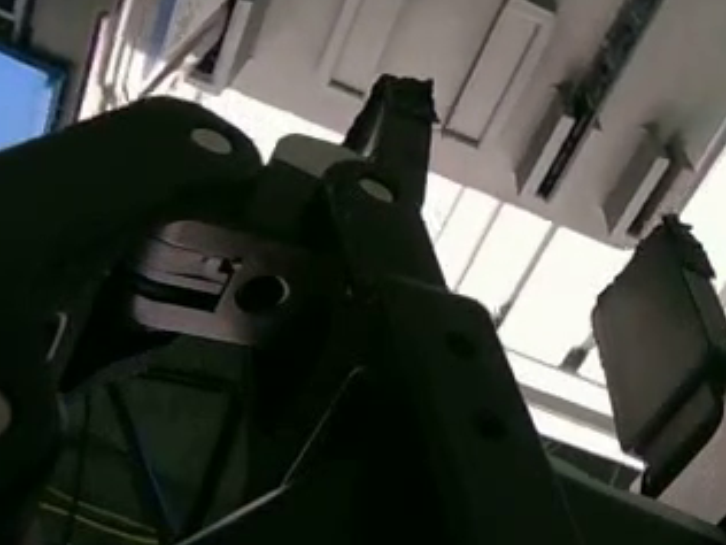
(1) How far is the point at [589, 355] from where the picture was taken?
Solution: 14.9 inches
(2) How far is the point at [451, 233] from where the picture was taken?
Solution: 14.0 inches
(3) How far is the point at [72, 371] from where the picture was taken?
Solution: 3.7 inches
(4) How far is the point at [575, 97] from where the picture was taken?
Solution: 12.0 inches
(5) How far is the point at [593, 440] from where the picture was taken?
Solution: 15.8 inches
(6) How far is the point at [260, 21] from where the picture was taken?
Solution: 12.0 inches
